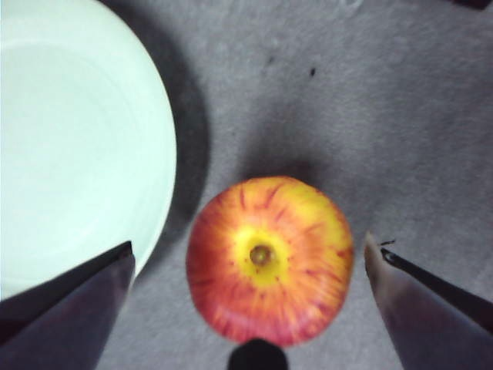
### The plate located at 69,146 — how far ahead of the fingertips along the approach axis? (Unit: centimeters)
Estimated 8.3 centimeters.

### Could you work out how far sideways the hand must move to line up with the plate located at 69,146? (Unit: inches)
4.2 inches left, roughly.

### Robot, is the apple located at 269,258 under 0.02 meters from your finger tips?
yes

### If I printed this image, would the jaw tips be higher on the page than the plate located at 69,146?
No.

